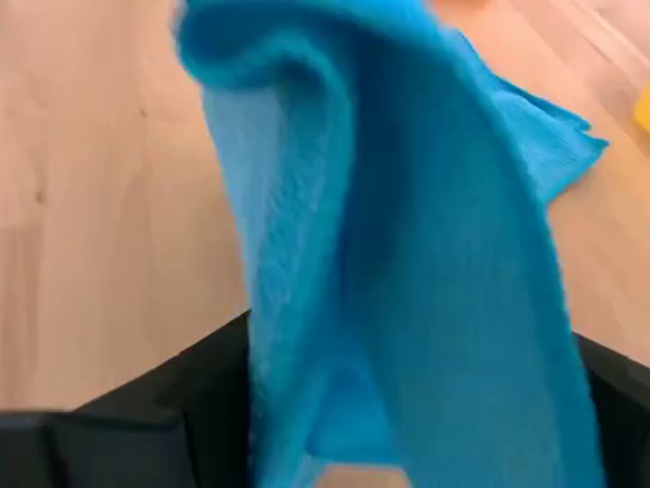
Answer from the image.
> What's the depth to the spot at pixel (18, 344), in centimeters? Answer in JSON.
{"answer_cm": 18.3}
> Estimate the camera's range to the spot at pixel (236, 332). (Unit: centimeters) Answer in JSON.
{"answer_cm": 8.3}
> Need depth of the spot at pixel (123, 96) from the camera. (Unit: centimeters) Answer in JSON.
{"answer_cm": 27.0}
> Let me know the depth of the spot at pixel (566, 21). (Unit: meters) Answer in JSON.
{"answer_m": 0.391}
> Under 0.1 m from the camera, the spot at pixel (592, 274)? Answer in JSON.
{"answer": false}
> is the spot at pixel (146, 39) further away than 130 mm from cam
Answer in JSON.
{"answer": true}
